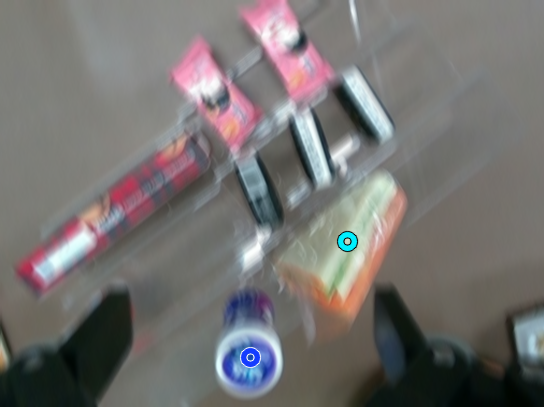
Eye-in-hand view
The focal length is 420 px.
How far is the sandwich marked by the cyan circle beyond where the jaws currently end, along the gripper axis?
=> 7.2in
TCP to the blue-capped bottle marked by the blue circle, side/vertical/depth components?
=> left by 0.7in, down by 5.5in, forward by 6.5in
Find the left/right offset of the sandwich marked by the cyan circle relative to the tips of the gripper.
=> right by 2.5in
